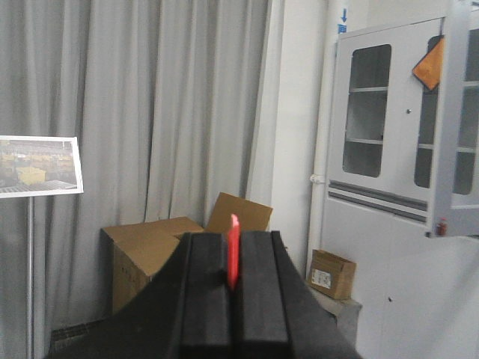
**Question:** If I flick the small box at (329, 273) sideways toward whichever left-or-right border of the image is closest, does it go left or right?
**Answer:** right

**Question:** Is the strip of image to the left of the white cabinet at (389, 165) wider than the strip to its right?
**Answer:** yes

